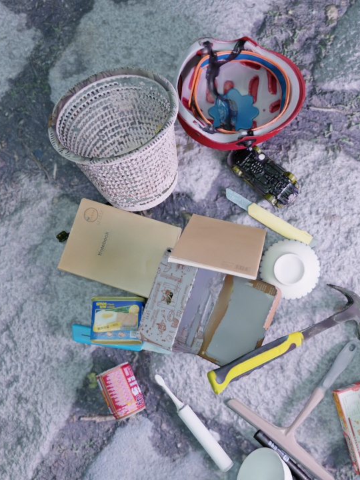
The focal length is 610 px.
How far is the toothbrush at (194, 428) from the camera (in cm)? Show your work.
Edge pixels: (156, 374), (229, 469)
True size across the view ≈ 22.5 cm
Apparent size = √((229 − 156)² + (469 − 374)²) = 120 px
Depth = focal length × true size / apparent size = 610 × 22.5 / 120 = 114.4 cm
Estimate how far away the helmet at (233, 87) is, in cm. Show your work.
Edge pixels: (176, 93), (306, 93)
True size across the view ≈ 24.3 cm
Apparent size = 306 − 176 = 130 px
Depth = focal length × true size / apparent size = 610 × 24.3 / 130 = 114.0 cm
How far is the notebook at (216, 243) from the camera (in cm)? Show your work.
Edge pixels: (179, 237), (262, 255)
True size across the view ≈ 15.2 cm
Apparent size = √((262 − 179)² + (255 − 237)²) = 85 px
Depth = focal length × true size / apparent size = 610 × 15.2 / 85 = 109.1 cm
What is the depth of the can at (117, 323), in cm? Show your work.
Edge pixels: (91, 317), (140, 317)
True size across the view ≈ 9.2 cm
Apparent size = 140 − 91 = 49 px
Depth = focal length × true size / apparent size = 610 × 9.2 / 49 = 114.5 cm
